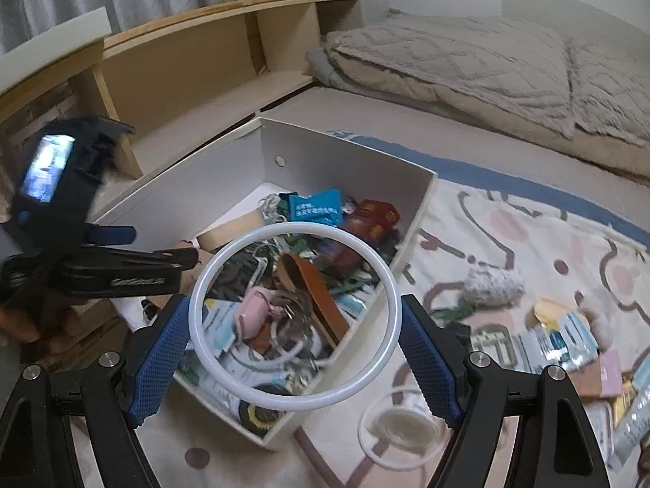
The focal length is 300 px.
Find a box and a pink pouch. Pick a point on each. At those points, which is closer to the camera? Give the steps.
Box: at (220, 181), depth ≈ 39.8 cm
Pink pouch: at (252, 310), depth ≈ 25.2 cm
Comparison: 25.2 < 39.8
Closer to the camera: pink pouch
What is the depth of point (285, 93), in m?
0.794
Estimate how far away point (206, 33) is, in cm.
76.8
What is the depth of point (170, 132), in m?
0.691
